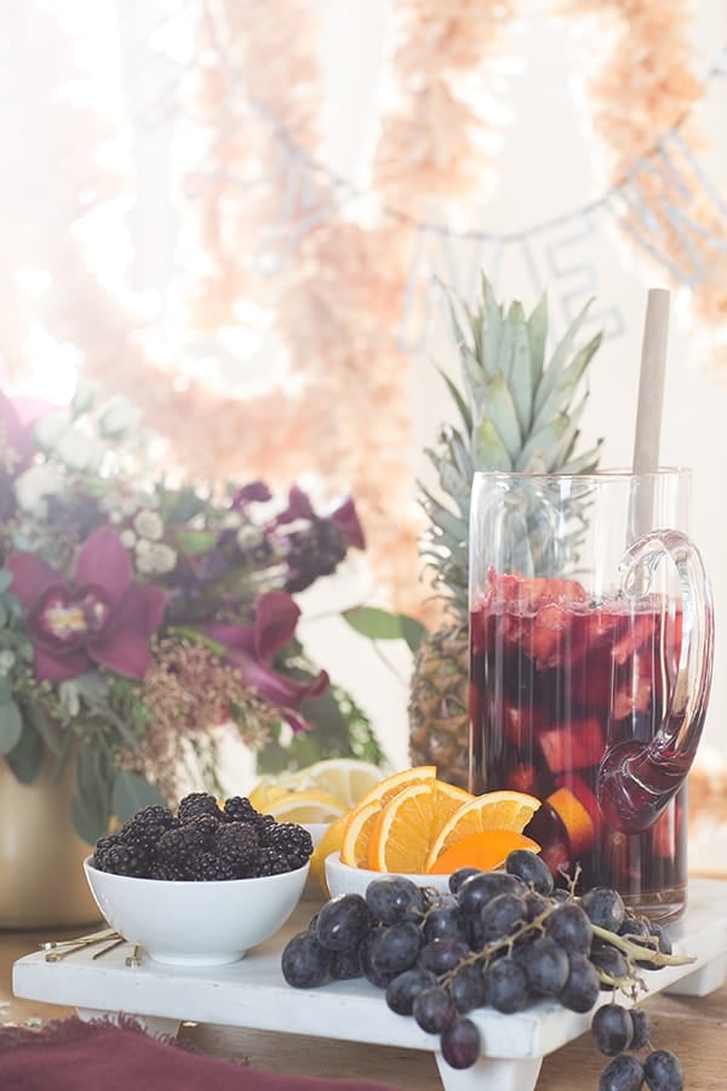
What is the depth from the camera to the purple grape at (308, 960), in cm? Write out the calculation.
Edges: (305, 931), (305, 989)
True size across the line of sight ≈ 2.8 cm
Size in pixels = 989 - 931 = 58 px
Focal length ≈ 2440 px
Depth = focal length * true size / size in pixels = 2440 * 2.8 / 58 = 117.8 cm
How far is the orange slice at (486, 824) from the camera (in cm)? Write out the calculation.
Edges: (427, 861), (537, 848)
True size across the line of sight ≈ 5.7 cm
Size in pixels = sqrt((537 - 427)^2 + (861 - 848)^2) = 111 px
Depth = focal length * true size / size in pixels = 2440 * 5.7 / 111 = 125.3 cm
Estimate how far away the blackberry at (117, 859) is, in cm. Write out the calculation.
Edges: (93, 855), (149, 864)
True size across the line of sight ≈ 2.9 cm
Size in pixels = sqrt((149 - 93)^2 + (864 - 855)^2) = 57 px
Depth = focal length * true size / size in pixels = 2440 * 2.9 / 57 = 124.1 cm
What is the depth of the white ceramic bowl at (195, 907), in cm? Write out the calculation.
Edges: (84, 871), (308, 876)
True size across the line of sight ≈ 11.1 cm
Size in pixels = sqrt((308 - 84)^2 + (876 - 871)^2) = 224 px
Depth = focal length * true size / size in pixels = 2440 * 11.1 / 224 = 120.9 cm
